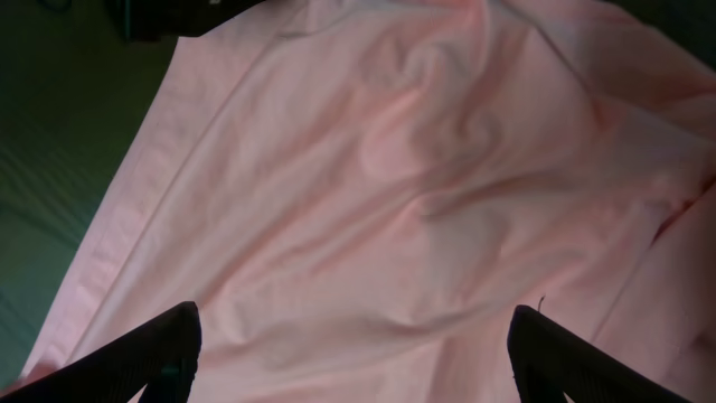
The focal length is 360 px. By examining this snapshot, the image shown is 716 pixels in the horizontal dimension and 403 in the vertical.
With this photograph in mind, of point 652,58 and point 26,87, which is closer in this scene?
point 652,58

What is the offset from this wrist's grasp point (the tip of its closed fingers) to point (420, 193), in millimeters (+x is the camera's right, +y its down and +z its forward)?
(44, -39, 146)

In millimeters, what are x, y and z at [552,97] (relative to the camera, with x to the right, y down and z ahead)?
(126, -65, 231)

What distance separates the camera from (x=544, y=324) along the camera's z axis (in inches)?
3.17

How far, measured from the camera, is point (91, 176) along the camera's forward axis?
25.3cm

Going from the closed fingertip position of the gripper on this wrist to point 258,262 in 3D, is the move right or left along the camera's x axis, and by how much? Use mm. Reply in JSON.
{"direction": "left", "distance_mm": 66}

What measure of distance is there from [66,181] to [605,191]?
368 mm

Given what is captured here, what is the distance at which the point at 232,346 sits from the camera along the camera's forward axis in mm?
257

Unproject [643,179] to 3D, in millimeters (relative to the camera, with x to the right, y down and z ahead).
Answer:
(186, -13, 232)

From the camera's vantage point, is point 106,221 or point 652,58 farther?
point 106,221

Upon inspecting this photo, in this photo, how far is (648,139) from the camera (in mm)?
229

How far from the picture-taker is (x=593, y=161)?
233 millimetres

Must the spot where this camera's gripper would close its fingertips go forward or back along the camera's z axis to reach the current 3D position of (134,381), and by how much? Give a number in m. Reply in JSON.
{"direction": "back", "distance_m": 0.026}

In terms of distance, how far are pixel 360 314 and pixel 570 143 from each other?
178 millimetres

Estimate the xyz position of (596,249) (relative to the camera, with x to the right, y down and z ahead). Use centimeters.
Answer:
(15.9, 3.3, 23.7)

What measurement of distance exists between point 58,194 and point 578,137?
0.36 m

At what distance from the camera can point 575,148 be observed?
23.3cm

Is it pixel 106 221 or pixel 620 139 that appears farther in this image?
pixel 106 221

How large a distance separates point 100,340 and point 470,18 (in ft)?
1.12

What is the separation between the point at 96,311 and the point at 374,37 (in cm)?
27.5

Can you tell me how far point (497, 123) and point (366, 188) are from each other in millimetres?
95

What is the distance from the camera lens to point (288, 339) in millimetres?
254

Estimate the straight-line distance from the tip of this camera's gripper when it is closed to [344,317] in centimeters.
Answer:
16.3

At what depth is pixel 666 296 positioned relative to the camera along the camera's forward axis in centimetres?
23.7

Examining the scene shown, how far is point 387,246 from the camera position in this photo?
0.24 m
